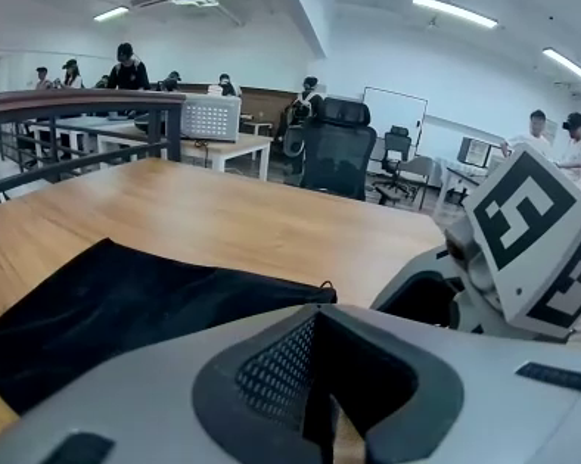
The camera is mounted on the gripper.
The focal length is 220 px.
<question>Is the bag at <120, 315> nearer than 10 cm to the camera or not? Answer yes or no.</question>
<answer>No.</answer>
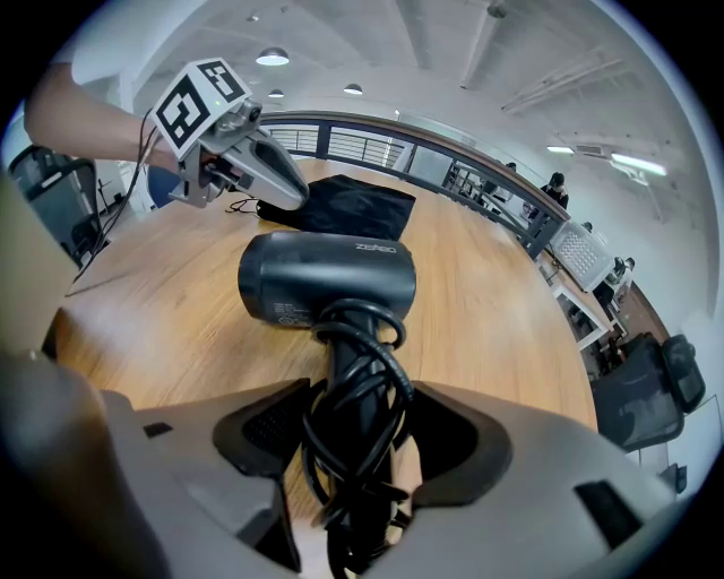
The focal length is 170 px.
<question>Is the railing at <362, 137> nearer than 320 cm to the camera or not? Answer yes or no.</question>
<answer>No.</answer>
